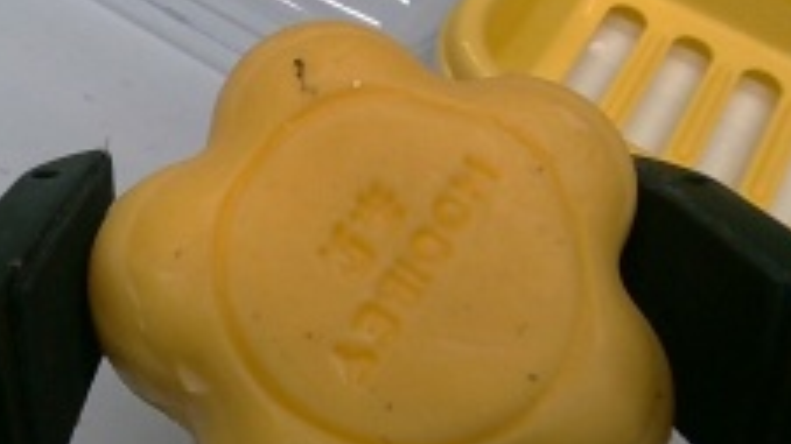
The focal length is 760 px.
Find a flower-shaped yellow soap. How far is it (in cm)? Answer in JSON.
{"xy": [369, 316], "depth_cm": 7.0}
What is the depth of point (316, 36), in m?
0.08
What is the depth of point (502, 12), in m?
0.17
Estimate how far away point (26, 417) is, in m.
0.07
